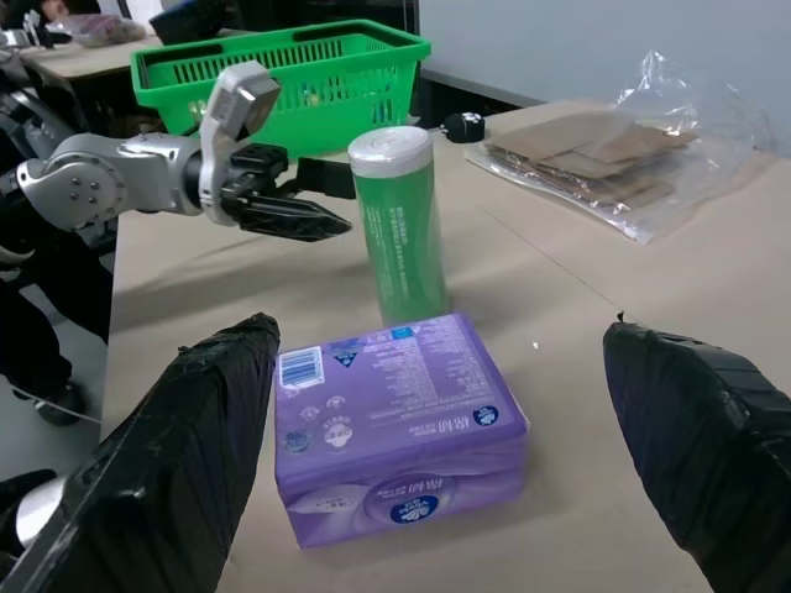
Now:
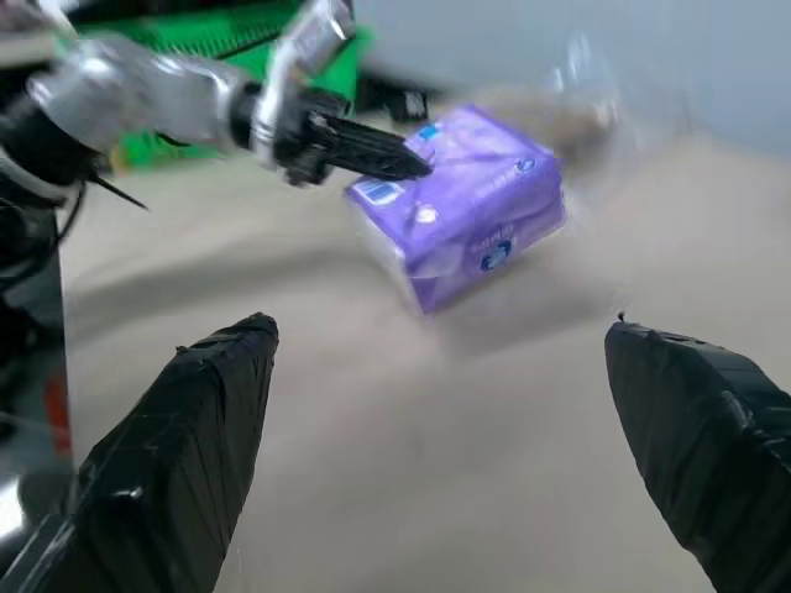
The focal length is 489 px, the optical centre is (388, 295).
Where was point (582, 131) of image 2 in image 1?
[649, 153]
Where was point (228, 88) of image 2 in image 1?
moved
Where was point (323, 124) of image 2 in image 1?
moved
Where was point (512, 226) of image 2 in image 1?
moved
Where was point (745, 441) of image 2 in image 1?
on the gripper
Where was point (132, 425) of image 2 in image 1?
on the gripper
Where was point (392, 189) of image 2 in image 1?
moved
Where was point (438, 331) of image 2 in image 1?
hidden
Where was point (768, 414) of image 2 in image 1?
on the gripper
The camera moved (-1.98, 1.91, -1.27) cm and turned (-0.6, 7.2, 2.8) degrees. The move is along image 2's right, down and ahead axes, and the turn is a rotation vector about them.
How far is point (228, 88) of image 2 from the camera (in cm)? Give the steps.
Match in image 1: it moved, so can't triangulate
Estimated depth ≈ 32.7 cm
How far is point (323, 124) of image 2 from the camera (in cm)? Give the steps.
Match in image 1: it moved, so can't triangulate
Estimated depth ≈ 32.4 cm
